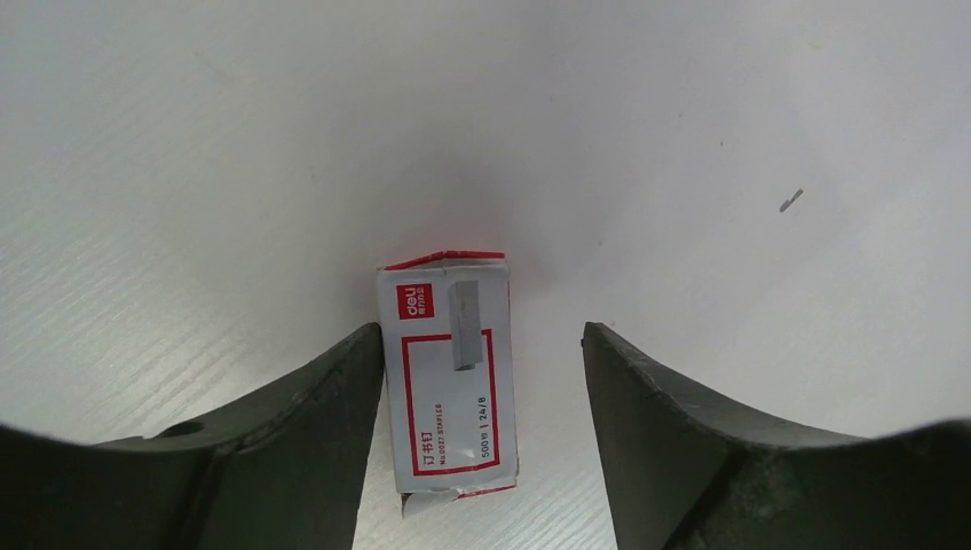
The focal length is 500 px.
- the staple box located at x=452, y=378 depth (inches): 6
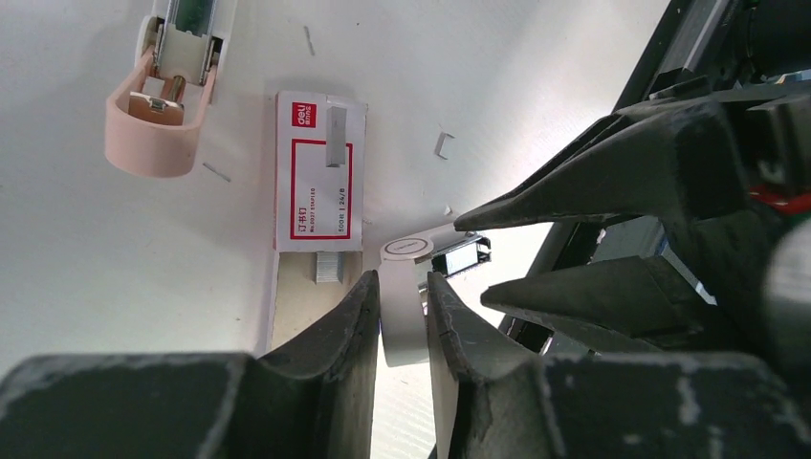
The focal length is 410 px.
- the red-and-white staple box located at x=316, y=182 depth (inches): 7
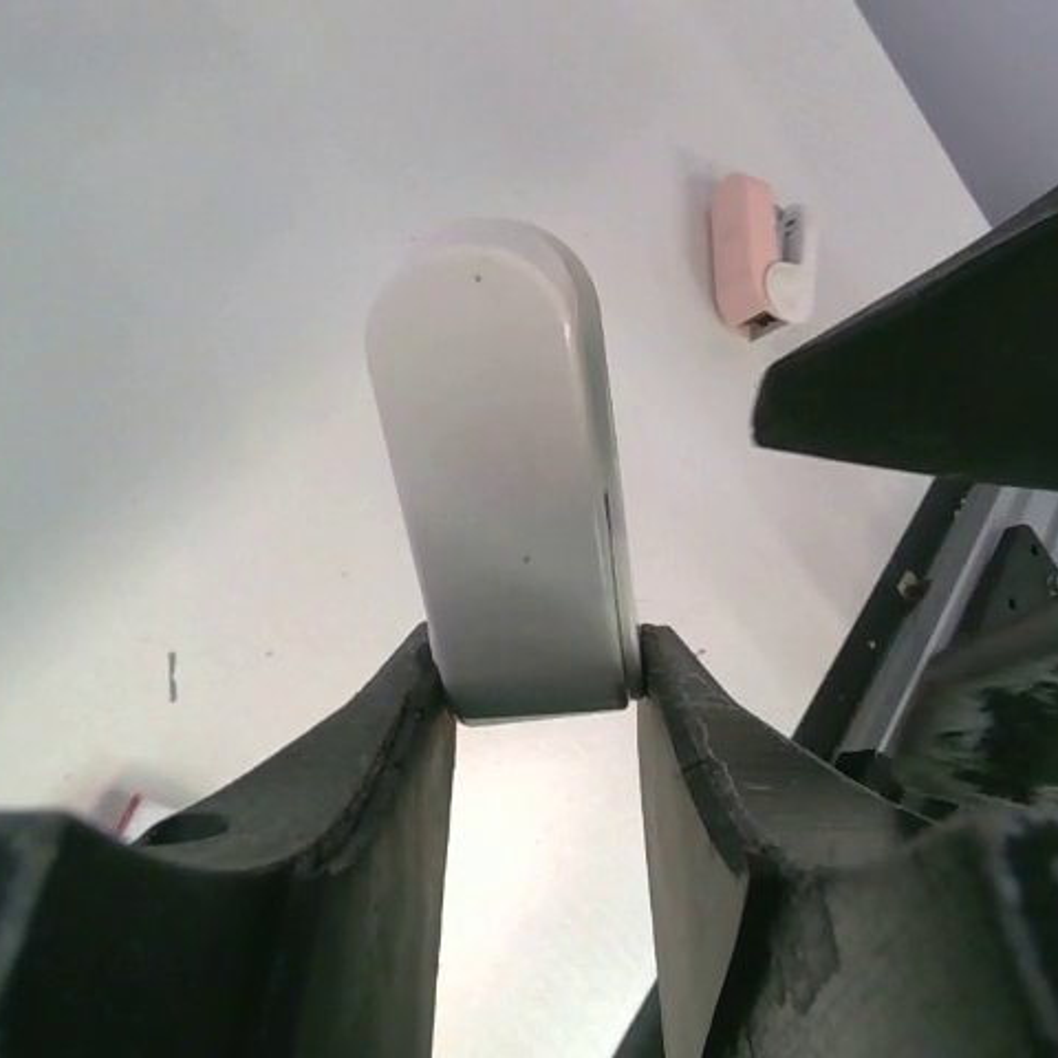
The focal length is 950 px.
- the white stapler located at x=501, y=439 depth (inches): 4
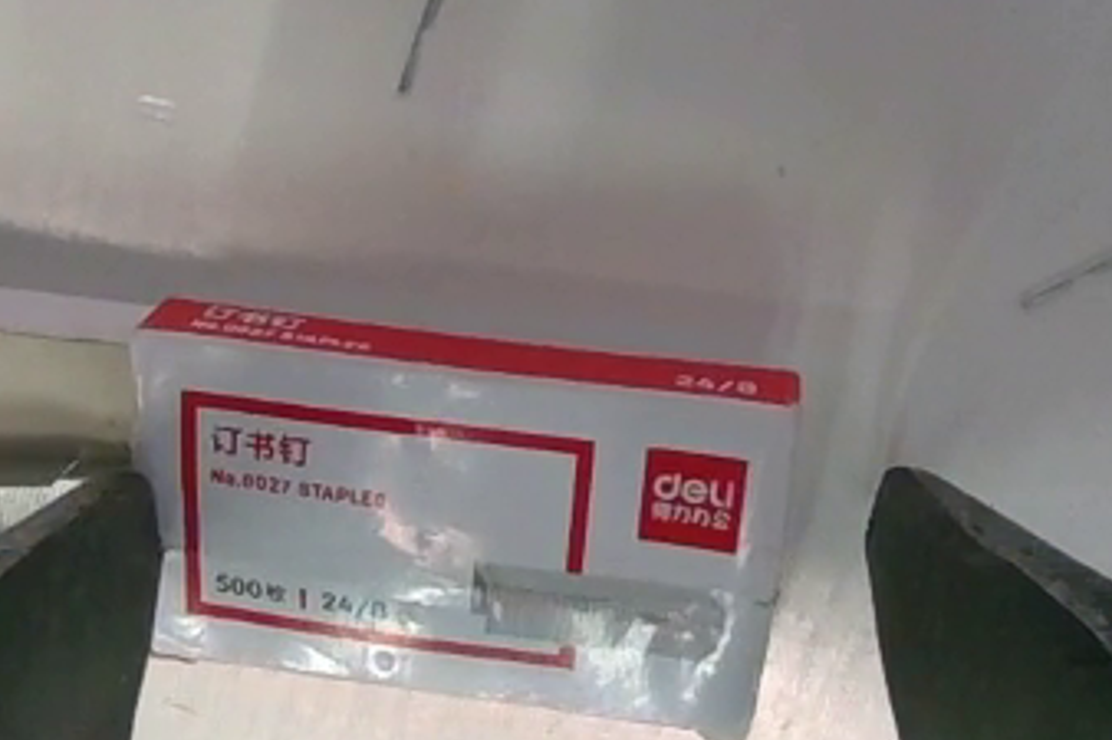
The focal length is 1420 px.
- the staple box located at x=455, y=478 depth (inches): 6
